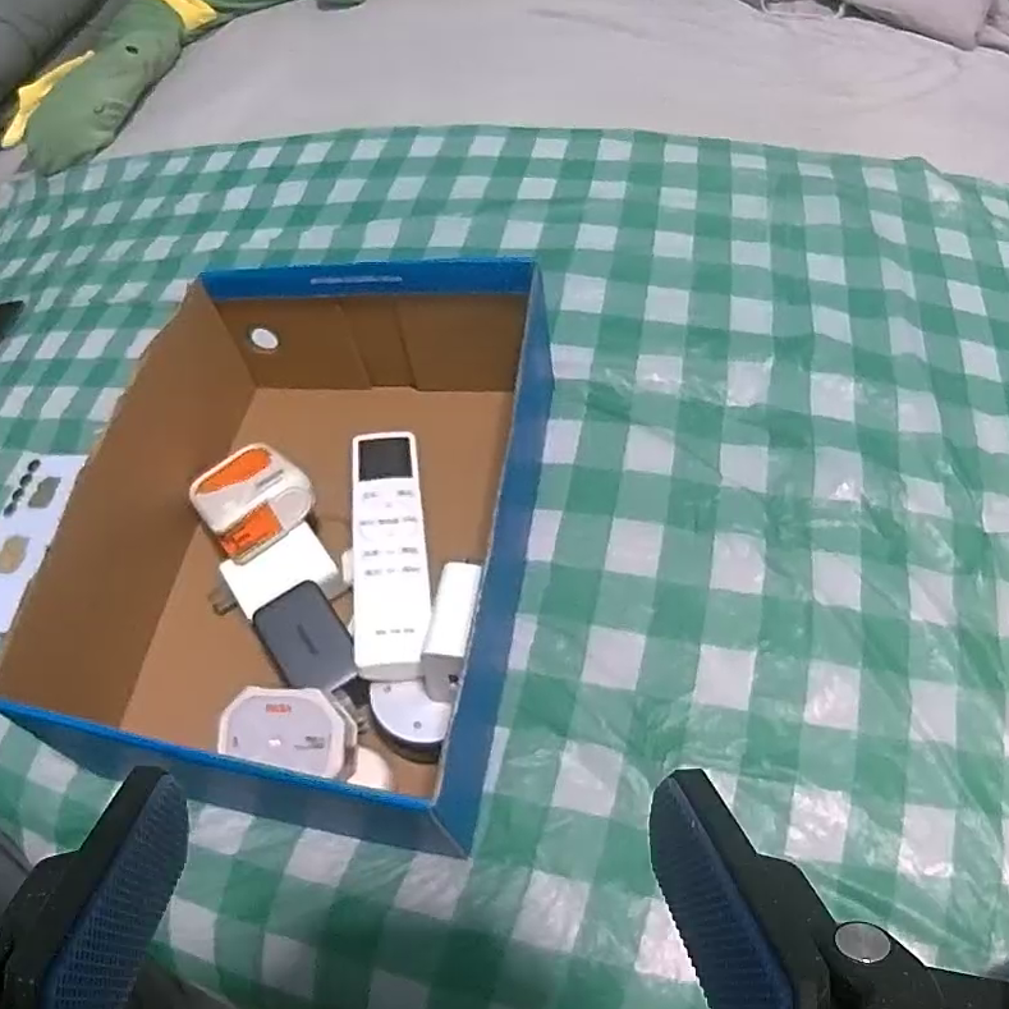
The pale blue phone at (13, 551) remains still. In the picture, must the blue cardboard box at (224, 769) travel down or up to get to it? Up
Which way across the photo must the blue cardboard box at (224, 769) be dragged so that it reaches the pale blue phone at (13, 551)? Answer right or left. Left
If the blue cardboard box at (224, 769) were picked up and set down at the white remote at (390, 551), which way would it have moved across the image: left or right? Right
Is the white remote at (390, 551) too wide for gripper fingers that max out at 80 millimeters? No
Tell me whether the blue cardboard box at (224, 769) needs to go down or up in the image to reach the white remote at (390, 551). Up
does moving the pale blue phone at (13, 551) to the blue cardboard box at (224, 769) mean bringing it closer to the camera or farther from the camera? Closer
